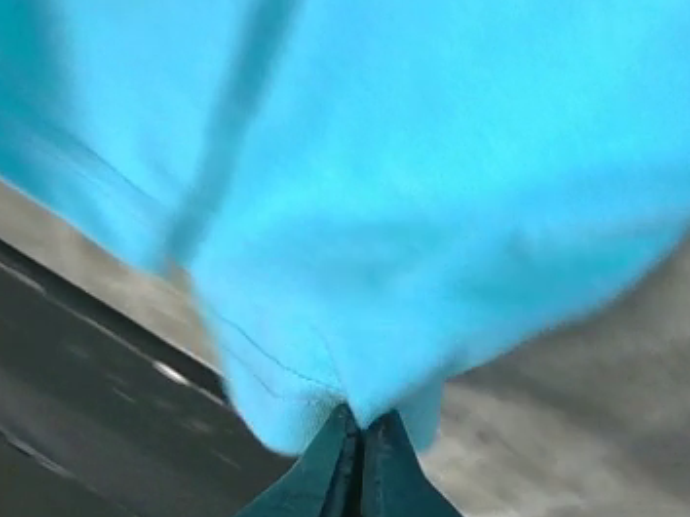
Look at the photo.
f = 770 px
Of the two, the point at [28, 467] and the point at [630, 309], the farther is the point at [28, 467].
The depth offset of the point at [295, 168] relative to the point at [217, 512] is -5.9 cm.
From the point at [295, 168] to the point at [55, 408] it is 12.6 cm.
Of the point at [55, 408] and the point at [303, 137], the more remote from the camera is the point at [55, 408].
